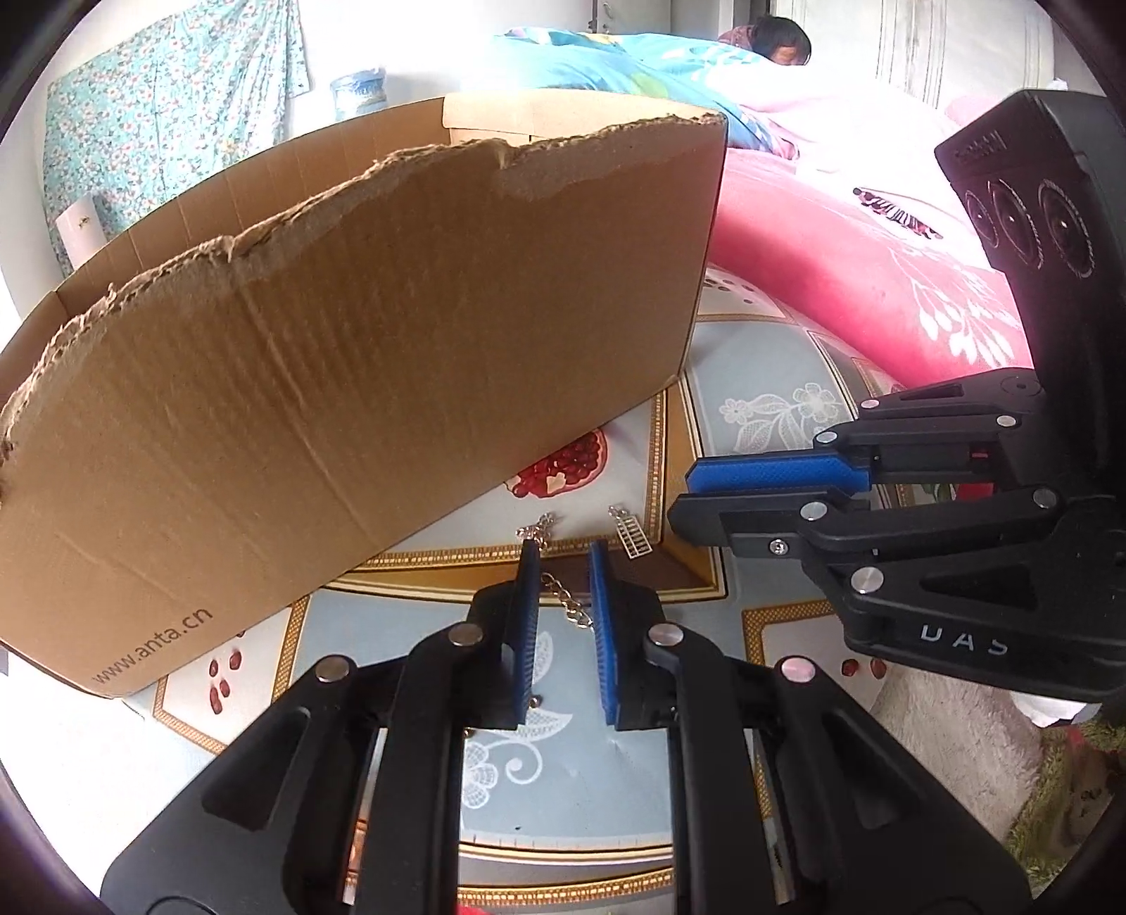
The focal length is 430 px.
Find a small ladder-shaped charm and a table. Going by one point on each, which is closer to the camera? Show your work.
Small ladder-shaped charm: at (628, 539), depth ≈ 13.6 cm
Table: at (775, 395), depth ≈ 17.4 cm
Comparison: 13.6 < 17.4
Closer to the camera: small ladder-shaped charm
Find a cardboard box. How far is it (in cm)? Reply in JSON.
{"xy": [352, 388], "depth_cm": 8.7}
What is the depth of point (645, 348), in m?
0.15
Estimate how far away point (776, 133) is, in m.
0.41
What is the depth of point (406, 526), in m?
0.13
